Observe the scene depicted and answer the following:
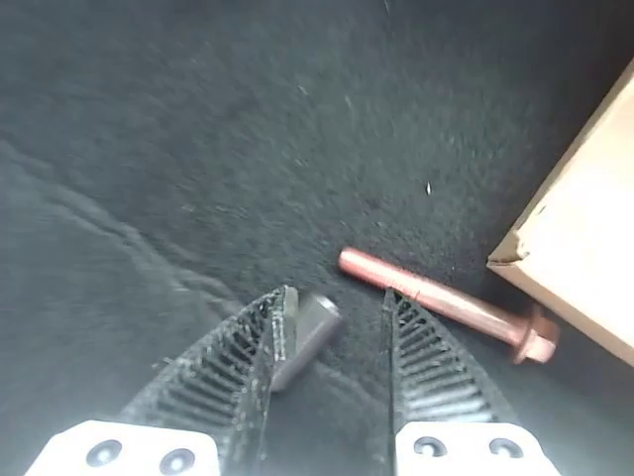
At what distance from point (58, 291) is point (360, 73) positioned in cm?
15.2

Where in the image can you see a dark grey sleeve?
[302, 336]

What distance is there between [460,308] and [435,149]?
0.203ft

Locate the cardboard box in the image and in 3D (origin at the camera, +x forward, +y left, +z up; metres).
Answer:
(584,258), at (0.159, -0.091, -0.007)

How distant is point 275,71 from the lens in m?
0.19

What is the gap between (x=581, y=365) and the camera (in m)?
0.16

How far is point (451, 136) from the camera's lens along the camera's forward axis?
173mm

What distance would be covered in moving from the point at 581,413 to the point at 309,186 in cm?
12.7

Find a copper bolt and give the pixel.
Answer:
(436,302)

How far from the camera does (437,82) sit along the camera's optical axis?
0.18m

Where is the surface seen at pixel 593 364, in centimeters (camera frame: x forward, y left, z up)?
(15.7, -9.3, -4.4)

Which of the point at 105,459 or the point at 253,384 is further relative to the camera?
the point at 253,384

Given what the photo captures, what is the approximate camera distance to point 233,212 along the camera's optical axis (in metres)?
0.18

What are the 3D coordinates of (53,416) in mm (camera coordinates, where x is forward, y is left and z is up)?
(177, 109, -71)

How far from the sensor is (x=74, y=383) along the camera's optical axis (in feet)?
0.58

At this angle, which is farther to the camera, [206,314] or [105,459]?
[206,314]

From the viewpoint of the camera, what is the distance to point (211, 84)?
18.8 centimetres

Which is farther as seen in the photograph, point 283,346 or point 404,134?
point 404,134

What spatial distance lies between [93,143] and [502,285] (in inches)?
6.92

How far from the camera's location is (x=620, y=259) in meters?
0.16
